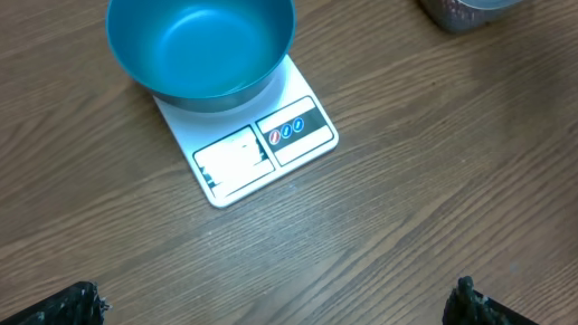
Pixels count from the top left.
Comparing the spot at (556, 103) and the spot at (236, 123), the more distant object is the spot at (556, 103).
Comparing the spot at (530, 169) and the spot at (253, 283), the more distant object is the spot at (530, 169).
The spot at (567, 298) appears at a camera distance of 37 cm.
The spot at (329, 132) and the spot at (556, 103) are 29 cm apart.
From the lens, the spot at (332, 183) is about 39 cm away.
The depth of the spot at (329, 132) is 39 cm.
